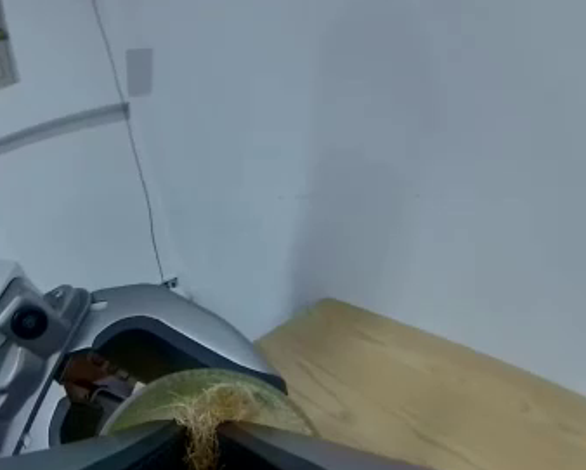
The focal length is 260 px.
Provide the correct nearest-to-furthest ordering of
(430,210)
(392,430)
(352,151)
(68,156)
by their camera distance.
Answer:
(392,430) < (430,210) < (352,151) < (68,156)

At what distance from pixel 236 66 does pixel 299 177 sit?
332 mm

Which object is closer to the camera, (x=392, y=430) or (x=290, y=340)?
(x=392, y=430)

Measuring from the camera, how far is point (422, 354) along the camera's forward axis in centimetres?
46.2

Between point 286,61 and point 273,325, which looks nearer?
point 286,61

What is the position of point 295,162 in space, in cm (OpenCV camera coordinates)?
(1.0, -16.8, 63.4)

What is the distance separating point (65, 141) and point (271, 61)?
87.9 cm

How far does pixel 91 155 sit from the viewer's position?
88.4 cm

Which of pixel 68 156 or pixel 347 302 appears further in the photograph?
pixel 68 156

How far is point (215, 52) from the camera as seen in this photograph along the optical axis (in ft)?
2.173

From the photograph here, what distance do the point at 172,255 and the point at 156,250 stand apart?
8.7cm

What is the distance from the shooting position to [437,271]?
0.484 metres

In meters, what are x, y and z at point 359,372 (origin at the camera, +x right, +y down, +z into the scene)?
(0.128, 0.228, 0.434)

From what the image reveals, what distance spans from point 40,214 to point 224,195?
76.6cm

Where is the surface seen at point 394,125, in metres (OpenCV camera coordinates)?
(0.177, -0.185, 0.464)

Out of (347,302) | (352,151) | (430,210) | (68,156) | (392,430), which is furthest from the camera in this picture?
(68,156)

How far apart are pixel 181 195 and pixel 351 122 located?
2.597ft

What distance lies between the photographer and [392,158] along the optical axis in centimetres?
48.6

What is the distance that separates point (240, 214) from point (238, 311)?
0.434m

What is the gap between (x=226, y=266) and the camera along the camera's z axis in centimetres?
99.0

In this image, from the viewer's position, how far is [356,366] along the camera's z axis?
0.446 metres

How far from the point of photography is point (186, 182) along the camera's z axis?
0.993 m

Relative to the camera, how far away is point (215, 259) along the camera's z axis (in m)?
1.030
